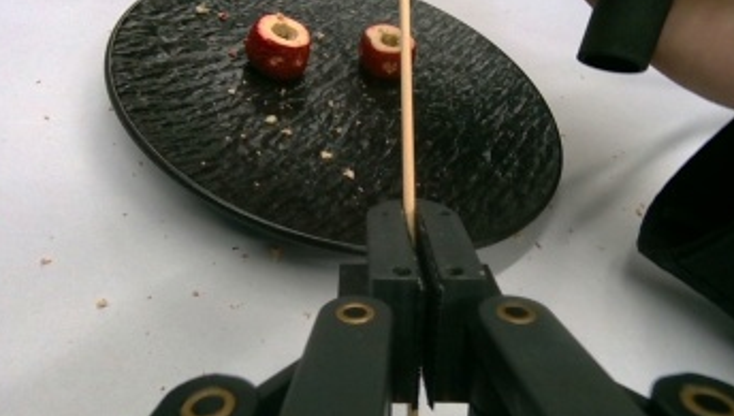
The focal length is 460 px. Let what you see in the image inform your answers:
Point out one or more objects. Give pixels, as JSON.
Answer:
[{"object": "thin wooden skewer", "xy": [404, 86]}]

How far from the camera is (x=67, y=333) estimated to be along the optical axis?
129 millimetres

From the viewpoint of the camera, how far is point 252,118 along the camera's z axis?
194 millimetres

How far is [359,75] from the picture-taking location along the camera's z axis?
240 mm

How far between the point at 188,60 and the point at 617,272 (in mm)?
214

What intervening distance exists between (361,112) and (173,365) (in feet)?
0.454

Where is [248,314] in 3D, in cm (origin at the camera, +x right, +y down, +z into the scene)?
(-3.8, 3.5, 14.8)

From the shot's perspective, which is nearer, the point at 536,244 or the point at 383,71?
the point at 536,244

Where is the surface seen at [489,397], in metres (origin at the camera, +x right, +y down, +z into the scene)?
(0.019, 0.029, 0.071)

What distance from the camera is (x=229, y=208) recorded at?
0.145 meters

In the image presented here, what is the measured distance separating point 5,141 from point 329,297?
0.435ft

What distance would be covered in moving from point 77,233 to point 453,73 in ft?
0.658

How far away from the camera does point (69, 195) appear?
0.159 metres

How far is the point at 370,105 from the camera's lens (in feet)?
0.743

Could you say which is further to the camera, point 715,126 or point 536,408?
point 715,126

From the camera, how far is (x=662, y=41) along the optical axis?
16.2 cm

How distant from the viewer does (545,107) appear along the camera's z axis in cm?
24.4

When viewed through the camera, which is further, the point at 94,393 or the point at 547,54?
the point at 547,54
